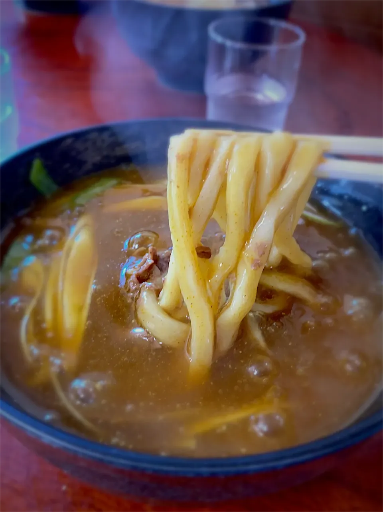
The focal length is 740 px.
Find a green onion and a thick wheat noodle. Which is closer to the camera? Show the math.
Green onion: at (95, 190), depth ≈ 42.3 cm
Thick wheat noodle: at (188, 259), depth ≈ 31.8 cm
Compare the depths: 31.8 < 42.3
Closer: thick wheat noodle
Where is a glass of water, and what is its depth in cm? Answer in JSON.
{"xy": [252, 70], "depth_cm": 52.5}
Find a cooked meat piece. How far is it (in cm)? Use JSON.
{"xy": [145, 269], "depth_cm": 35.4}
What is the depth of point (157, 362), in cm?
32.6
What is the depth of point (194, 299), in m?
0.318
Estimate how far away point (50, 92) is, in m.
0.549
